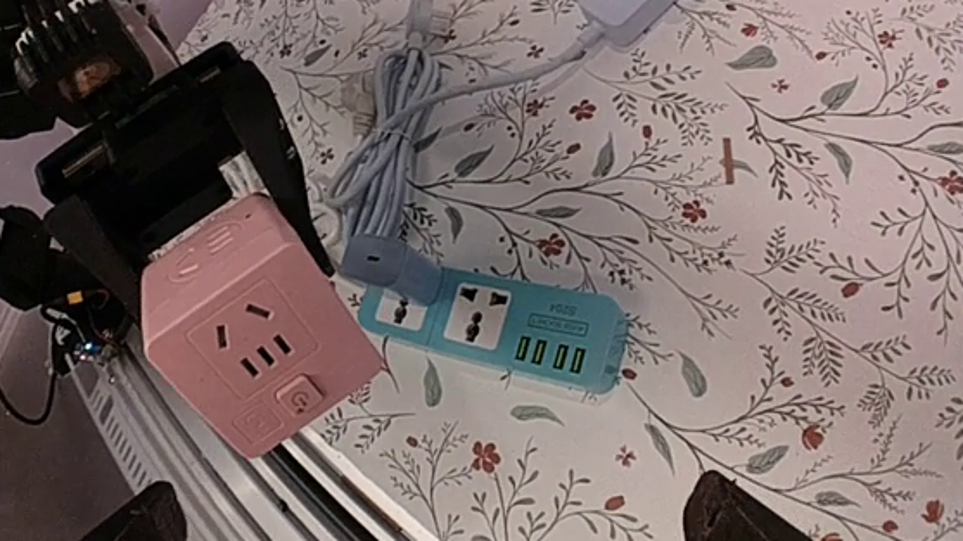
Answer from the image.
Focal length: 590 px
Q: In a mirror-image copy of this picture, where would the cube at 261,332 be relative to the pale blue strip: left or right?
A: Right.
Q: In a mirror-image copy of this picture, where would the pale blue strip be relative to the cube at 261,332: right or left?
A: Left.
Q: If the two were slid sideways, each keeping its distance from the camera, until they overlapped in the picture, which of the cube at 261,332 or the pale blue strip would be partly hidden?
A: The pale blue strip.
